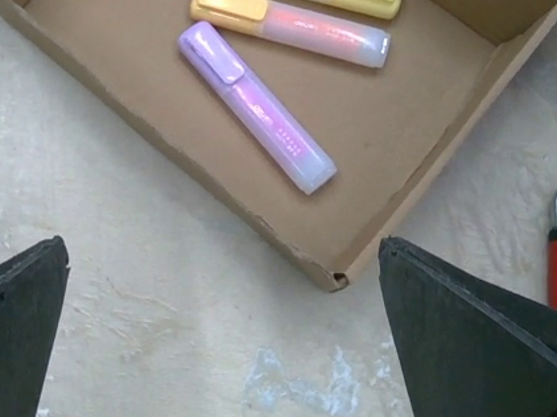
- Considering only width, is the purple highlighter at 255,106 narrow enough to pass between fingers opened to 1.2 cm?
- No.
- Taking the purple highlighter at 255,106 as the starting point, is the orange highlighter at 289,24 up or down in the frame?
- Up.
